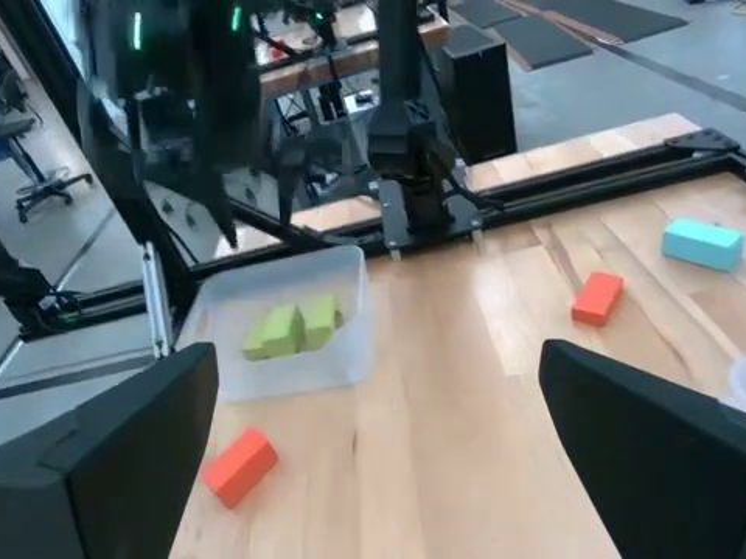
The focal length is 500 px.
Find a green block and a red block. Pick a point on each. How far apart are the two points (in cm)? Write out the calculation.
Green block: at (285, 320), depth ≈ 56.0 cm
Red block: at (599, 295), depth ≈ 47.8 cm
Gap across the image ≈ 31.4 cm
Depth gap = 56.0 − 47.8 = 8.2 cm
Distance = √(gap across the image² + depth gap²) = √(31.4² + 8.2²) = 32.5 cm
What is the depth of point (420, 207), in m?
0.641
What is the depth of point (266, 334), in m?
0.552
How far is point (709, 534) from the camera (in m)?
0.064
